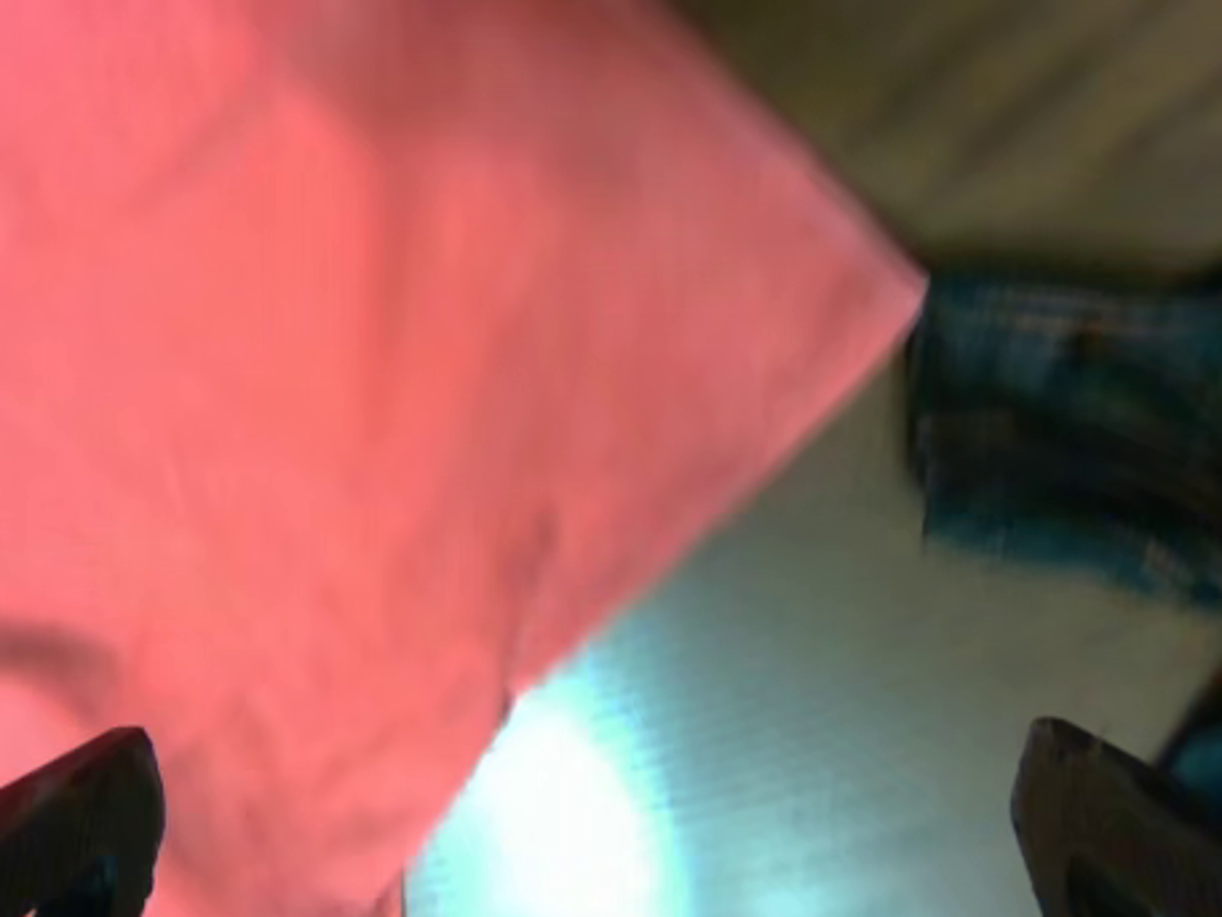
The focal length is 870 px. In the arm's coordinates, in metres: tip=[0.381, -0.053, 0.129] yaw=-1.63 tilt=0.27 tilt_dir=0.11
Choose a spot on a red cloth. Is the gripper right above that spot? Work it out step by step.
Red cloth: at (295, 316)
Going straight down, the gripper lands at: (608, 527)
Error right in the picture ≈ -0.082 m
Error up in the picture ≈ 0.055 m
Picture right, in the arm's axes = (cos(yaw), sin(yaw)) = (cos(-1.63), sin(-1.63)) = (-0.059, -0.998)
Picture up, in the arm's axes = (-sin(yaw), cos(yaw)) = (0.998, -0.059)
Move = error right * picture right + error up * picture up = -0.082 * (-0.059, -0.998) + 0.055 * (0.998, -0.059) = (0.060, 0.079) m
Goal = tip + move = (0.381, -0.053) + (0.060, 0.079) = (0.441, 0.026) m
Distance to move = sqrt(0.060^2 + 0.079^2) = 0.099 m
Lined up (within 0.02 m)? 0.099 >= 0.02, so no
